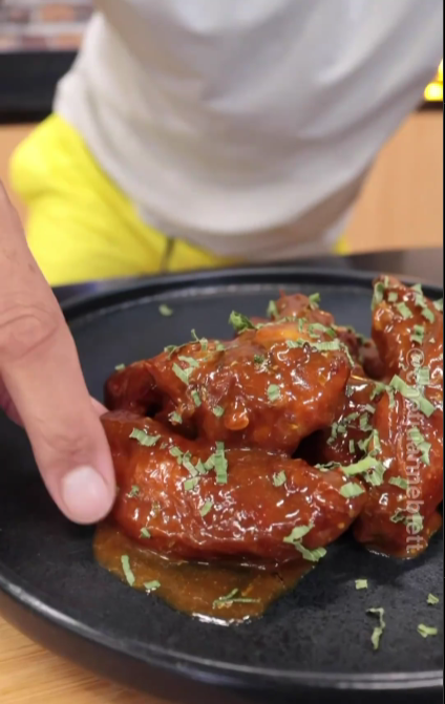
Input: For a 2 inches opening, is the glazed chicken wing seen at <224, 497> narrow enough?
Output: yep
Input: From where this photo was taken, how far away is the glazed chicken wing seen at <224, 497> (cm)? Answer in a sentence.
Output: The glazed chicken wing seen at <224, 497> appears at a camera distance of 36.0 centimetres.
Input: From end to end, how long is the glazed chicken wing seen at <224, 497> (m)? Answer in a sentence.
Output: End to end, the glazed chicken wing seen at <224, 497> spans about 0.072 metres.
